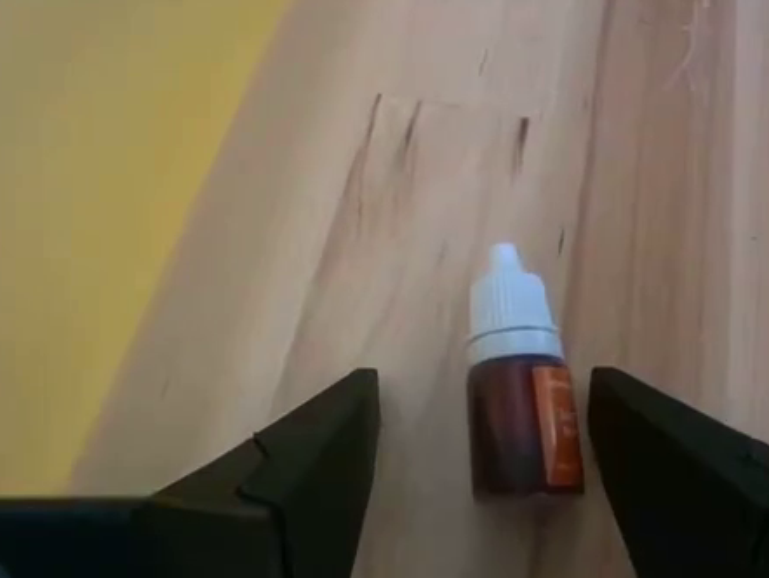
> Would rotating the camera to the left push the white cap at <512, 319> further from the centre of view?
Yes
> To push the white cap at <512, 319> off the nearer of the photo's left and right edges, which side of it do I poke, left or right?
Left
